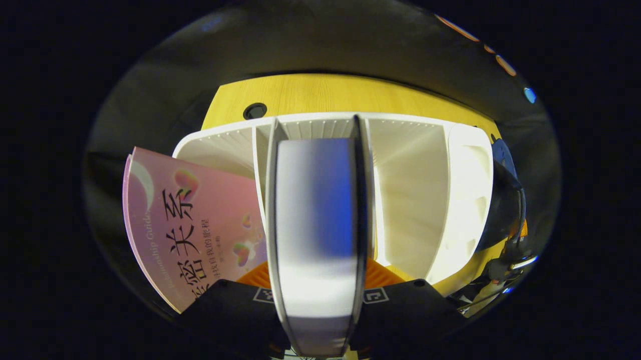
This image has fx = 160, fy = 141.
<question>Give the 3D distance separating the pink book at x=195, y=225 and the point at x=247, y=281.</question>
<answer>Close to 0.067 meters.</answer>
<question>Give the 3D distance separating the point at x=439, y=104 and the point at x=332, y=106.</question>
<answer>Close to 0.333 meters.</answer>
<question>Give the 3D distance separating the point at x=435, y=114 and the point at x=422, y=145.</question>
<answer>Close to 0.292 meters.</answer>
